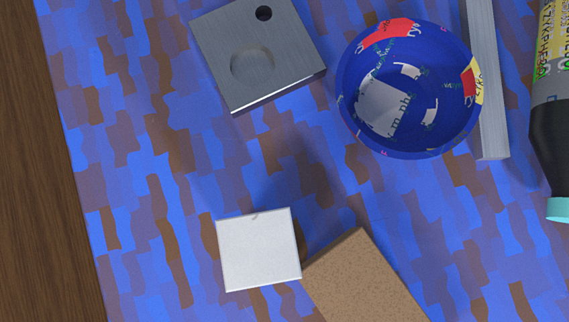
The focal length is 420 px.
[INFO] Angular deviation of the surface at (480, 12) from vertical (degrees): 90°
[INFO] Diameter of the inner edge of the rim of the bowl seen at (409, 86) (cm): 9 centimeters
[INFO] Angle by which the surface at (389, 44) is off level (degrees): 59°
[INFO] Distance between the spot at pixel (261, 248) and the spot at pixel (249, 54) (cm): 18 centimeters
